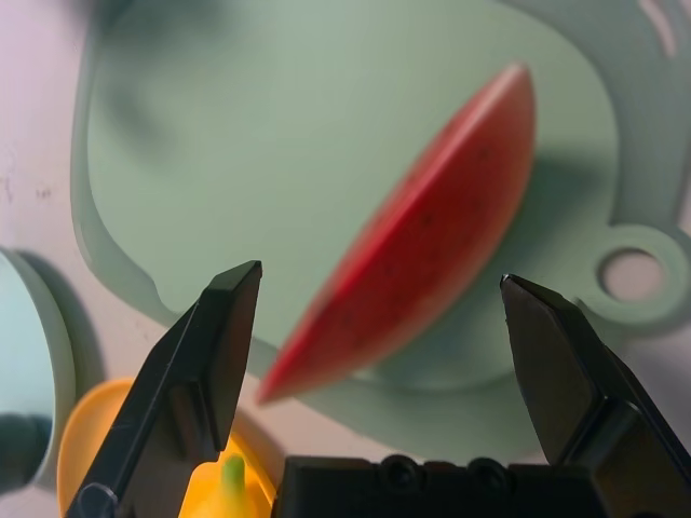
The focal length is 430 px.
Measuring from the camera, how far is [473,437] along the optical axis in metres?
0.182

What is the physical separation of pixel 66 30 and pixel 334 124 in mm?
257

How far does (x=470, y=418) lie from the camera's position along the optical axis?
0.182 meters

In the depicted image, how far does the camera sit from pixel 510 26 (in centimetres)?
16.7

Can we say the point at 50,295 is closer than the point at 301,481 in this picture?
No

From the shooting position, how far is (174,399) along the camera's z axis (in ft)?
0.256

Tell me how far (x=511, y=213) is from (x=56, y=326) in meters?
0.316

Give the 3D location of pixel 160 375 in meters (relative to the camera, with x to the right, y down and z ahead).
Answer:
(-0.035, 0.021, 0.080)

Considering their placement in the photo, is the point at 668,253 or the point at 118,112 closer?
the point at 668,253

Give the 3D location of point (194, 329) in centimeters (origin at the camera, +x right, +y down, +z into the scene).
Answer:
(-3.2, 1.5, 9.1)

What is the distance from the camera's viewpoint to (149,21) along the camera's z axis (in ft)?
0.896

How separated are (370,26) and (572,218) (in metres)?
0.125

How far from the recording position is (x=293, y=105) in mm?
220

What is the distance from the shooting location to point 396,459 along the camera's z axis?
60 millimetres

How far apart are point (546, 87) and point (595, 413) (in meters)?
0.129

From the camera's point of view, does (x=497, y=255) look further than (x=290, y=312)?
No

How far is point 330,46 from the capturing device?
0.208 m

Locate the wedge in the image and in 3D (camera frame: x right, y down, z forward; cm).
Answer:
(432, 232), at (2.7, -0.9, 13.0)
